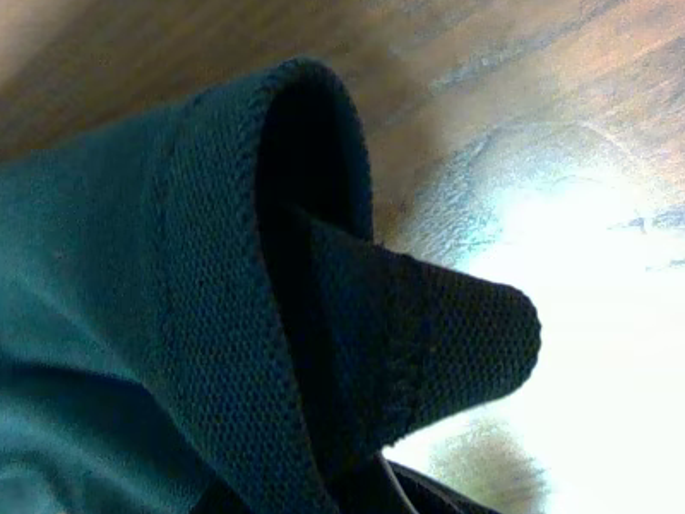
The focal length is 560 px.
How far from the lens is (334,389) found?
81 millimetres

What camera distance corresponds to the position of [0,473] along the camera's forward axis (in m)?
0.215

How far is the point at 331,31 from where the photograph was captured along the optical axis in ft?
0.491

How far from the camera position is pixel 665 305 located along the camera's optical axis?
17.6 centimetres

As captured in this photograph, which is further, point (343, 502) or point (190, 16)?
point (190, 16)

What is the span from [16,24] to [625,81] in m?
0.175

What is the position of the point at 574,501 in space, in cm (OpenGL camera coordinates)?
(8.7, -9.2, -22.0)

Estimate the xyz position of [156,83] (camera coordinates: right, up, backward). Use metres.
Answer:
(-0.056, 0.053, -0.163)

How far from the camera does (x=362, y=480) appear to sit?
68 millimetres

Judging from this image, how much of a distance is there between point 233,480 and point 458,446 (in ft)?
0.541

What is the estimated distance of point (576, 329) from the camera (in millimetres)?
184

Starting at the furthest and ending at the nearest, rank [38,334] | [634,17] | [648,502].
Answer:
[648,502]
[38,334]
[634,17]

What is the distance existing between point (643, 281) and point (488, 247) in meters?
0.046

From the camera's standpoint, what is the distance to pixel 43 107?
171mm

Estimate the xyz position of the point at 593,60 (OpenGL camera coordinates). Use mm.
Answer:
(64, 51, -146)

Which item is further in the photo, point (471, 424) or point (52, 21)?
point (471, 424)

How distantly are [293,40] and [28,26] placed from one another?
83mm

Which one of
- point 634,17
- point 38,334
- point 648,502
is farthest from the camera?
point 648,502

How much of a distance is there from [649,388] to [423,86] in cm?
12.5

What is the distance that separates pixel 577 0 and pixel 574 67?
1.6 cm

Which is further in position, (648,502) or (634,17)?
(648,502)

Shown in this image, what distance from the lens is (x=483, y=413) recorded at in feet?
0.675

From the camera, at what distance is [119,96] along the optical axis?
0.166 metres
